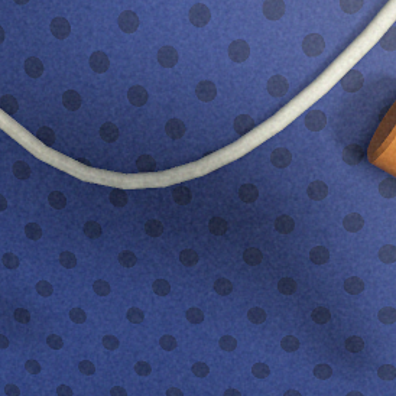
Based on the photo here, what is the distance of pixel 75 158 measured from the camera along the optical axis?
134 mm

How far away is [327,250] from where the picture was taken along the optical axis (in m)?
0.129

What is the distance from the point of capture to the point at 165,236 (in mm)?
135

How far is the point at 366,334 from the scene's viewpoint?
0.132m

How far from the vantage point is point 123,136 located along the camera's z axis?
0.429 feet

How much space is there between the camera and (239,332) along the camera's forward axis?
0.139 meters

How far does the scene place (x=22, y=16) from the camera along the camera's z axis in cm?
12.8
